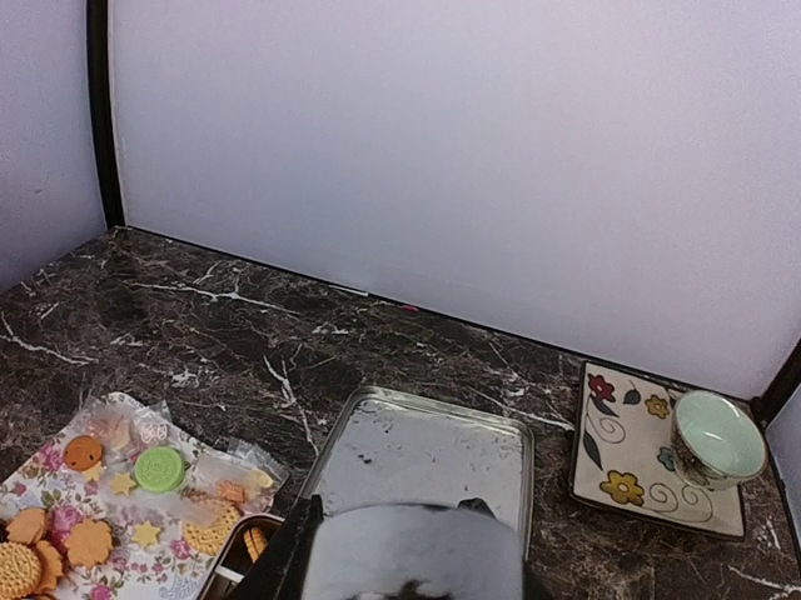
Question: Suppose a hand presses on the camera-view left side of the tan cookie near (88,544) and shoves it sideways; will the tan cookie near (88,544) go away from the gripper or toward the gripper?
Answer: Toward the gripper.

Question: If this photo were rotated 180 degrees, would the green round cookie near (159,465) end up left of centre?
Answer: No.

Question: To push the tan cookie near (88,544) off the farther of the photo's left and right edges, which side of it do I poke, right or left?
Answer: Left.

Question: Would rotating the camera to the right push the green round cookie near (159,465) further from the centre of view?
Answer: Yes.

